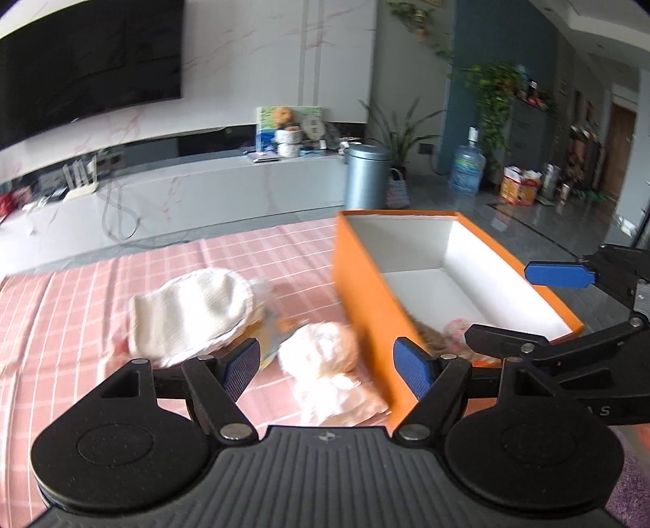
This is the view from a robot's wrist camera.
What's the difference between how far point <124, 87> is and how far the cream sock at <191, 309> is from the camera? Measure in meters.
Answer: Roughly 0.72 m
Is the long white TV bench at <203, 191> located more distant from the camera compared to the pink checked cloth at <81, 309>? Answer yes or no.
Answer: Yes
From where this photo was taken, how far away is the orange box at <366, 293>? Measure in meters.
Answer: Roughly 0.32 m
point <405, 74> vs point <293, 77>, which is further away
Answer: Point <405, 74>
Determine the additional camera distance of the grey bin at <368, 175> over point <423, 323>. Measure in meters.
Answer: Roughly 1.15 m
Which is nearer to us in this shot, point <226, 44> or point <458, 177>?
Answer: Point <226, 44>
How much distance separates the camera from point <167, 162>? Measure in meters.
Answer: Roughly 1.41 m
